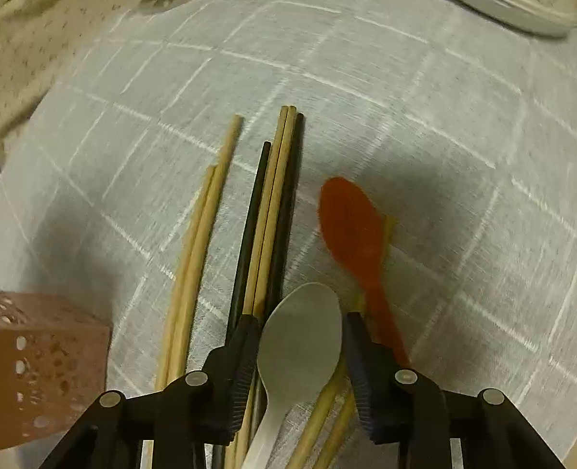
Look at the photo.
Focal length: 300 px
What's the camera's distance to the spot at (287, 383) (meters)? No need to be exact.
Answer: 0.12 meters.
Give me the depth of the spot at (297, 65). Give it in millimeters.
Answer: 173 millimeters.
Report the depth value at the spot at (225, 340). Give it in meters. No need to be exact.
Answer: 0.14 meters.
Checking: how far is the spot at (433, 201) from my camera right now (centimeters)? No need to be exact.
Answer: 14 centimeters.
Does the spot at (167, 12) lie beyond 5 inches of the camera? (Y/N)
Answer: Y.
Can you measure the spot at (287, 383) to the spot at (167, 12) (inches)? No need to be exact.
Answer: 14 inches.
